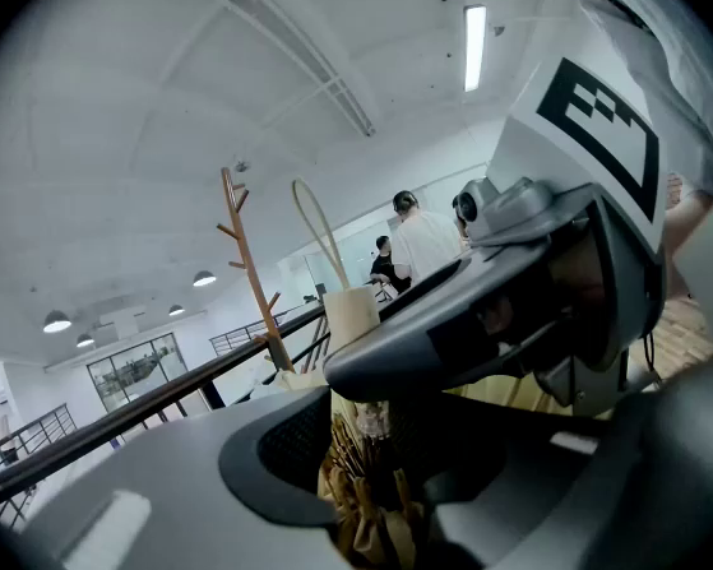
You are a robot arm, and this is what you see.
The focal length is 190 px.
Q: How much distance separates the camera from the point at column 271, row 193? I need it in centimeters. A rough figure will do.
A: 362
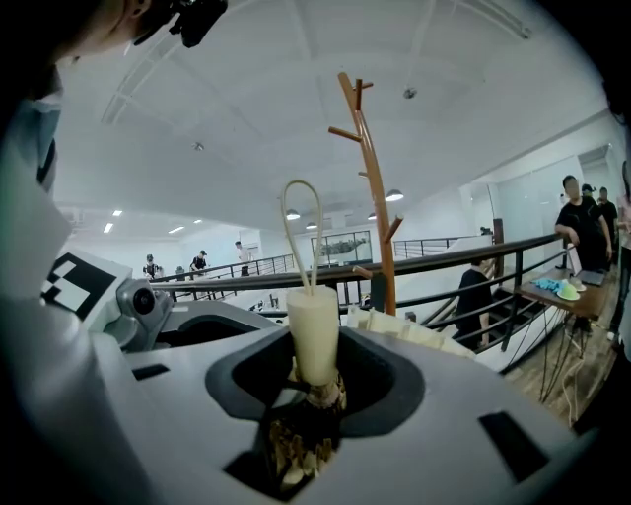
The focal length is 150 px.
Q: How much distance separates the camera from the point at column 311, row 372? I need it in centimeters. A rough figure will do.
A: 9
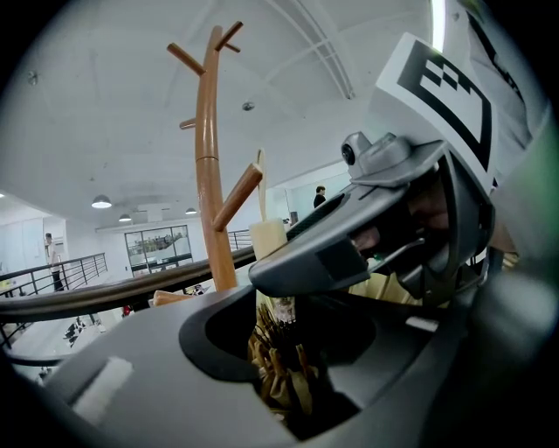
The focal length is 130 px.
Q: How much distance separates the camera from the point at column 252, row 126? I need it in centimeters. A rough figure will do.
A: 273
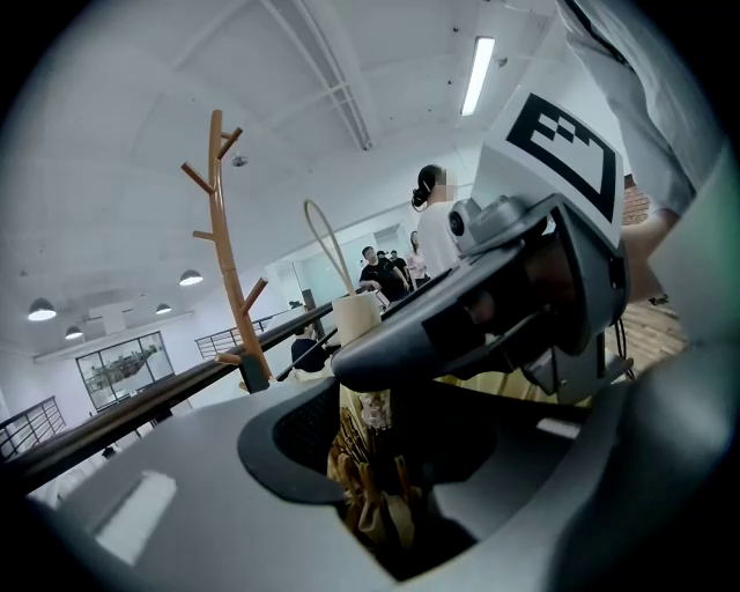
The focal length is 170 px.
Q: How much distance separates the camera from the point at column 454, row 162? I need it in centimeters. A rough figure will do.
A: 241
